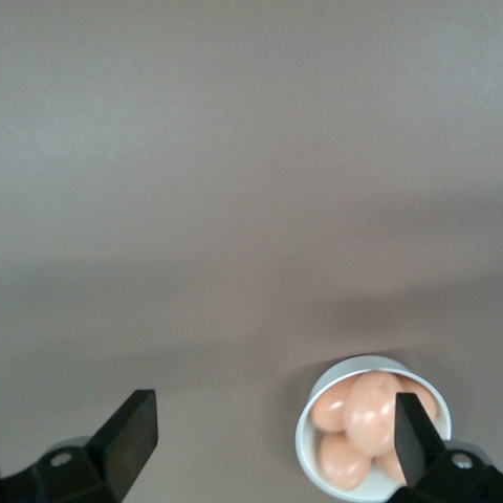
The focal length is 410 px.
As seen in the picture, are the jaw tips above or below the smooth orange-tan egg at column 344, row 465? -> Above
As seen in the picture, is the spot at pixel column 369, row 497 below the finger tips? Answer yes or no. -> Yes
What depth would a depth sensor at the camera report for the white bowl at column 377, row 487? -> Around 13.4 inches
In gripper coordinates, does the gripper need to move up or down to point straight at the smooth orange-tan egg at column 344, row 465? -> Down
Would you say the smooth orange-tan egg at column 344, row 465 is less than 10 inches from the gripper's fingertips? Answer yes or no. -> Yes
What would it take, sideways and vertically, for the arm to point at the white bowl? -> Right 2.9 inches and down 6.2 inches
